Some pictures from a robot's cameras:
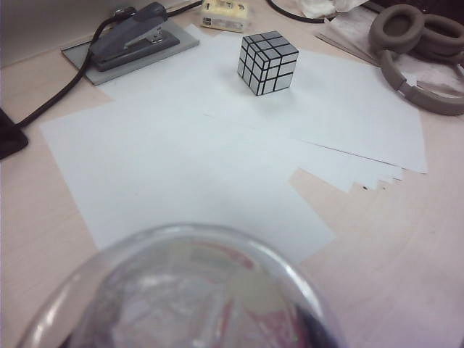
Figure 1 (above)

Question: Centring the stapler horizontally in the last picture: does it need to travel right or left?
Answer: right

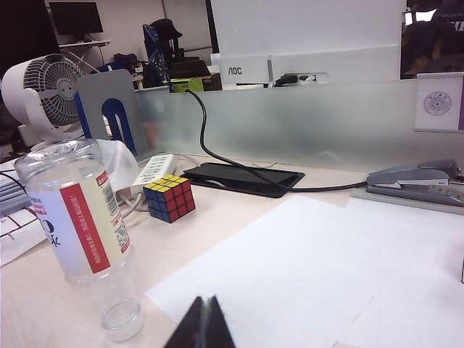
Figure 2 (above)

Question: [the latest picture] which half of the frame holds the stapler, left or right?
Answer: right

